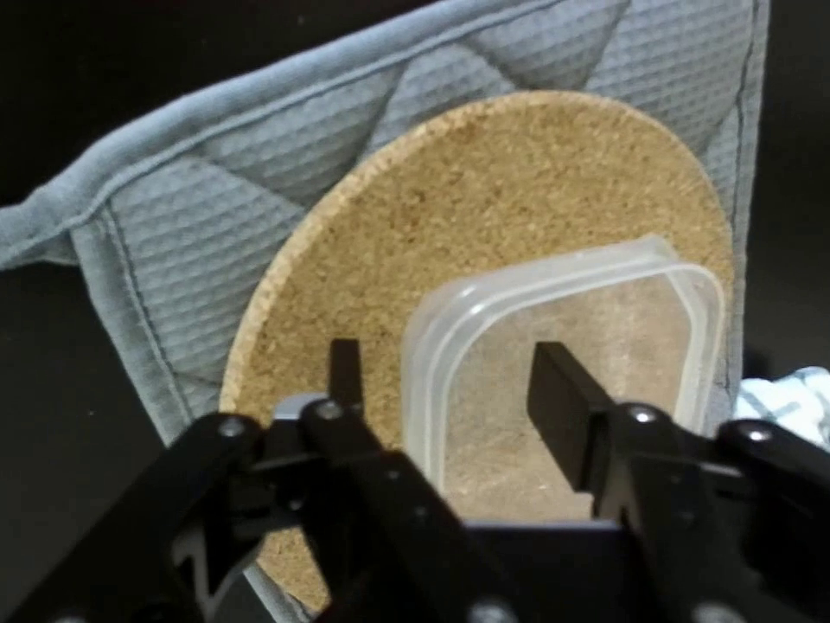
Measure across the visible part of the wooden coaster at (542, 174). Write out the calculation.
Physical span ≈ 14.8 cm
Edge pixels: (225, 371), (691, 154)
Apparent span = √((691 − 225)² + (371 − 154)²) = 514 px
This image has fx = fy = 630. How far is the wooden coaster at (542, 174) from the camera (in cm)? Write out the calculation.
Depth = focal length × physical span / apparent span = 630 × 14.8 / 514 = 18.1 cm
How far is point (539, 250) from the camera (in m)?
0.179
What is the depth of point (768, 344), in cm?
28.3
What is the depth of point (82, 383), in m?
0.164
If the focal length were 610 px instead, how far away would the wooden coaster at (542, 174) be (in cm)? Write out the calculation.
Depth = focal length × physical span / apparent span = 610 × 14.8 / 514 = 17.6 cm
